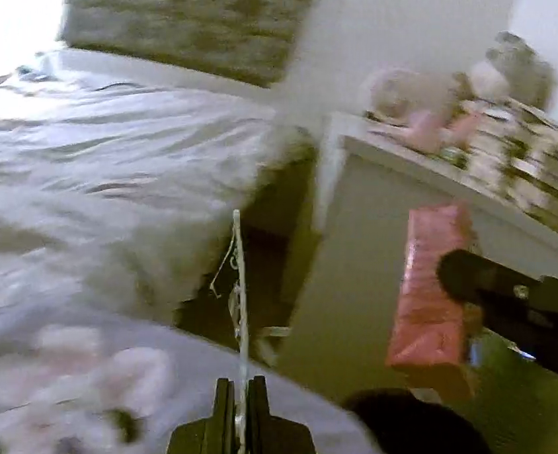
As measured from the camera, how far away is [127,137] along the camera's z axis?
4.383 ft

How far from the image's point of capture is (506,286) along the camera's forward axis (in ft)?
0.457

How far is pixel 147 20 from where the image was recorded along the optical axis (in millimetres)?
1749

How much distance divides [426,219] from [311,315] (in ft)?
1.993

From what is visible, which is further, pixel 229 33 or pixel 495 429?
pixel 229 33

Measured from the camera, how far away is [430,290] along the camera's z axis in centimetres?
16.2

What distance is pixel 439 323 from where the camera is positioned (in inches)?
5.95

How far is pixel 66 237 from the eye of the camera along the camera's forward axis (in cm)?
57.9

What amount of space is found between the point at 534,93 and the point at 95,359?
4.712 feet

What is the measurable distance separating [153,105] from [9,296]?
1330mm

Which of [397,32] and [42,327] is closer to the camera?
[42,327]

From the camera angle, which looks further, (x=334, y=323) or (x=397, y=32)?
(x=397, y=32)

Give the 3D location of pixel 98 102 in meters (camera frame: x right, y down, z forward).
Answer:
(-0.785, -0.586, 1.648)

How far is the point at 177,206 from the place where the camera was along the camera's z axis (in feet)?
2.957

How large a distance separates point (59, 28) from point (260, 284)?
5.671 feet

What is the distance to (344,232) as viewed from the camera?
2.301ft

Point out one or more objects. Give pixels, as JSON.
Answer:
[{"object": "thin clear wrapper", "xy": [242, 339]}]

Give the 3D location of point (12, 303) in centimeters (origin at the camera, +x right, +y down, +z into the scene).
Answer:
(-33.1, 8.5, 42.4)
